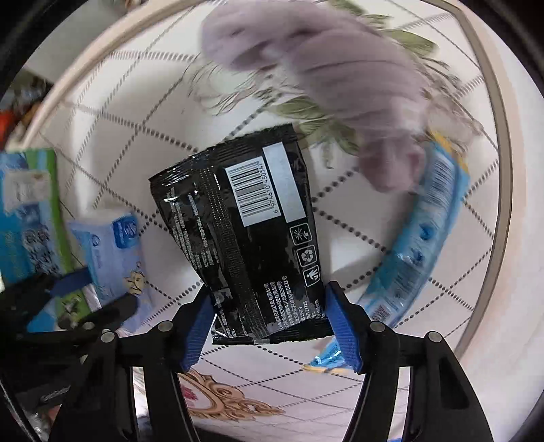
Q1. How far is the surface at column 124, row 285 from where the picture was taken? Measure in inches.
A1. 5.7 in.

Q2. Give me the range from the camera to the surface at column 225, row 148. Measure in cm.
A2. 9.7 cm.

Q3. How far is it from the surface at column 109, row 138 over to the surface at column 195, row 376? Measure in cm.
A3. 28.7 cm.

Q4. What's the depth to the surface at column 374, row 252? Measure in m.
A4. 0.125 m.

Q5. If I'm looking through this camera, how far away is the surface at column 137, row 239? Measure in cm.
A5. 15.7 cm.

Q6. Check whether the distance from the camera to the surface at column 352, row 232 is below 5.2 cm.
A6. No.

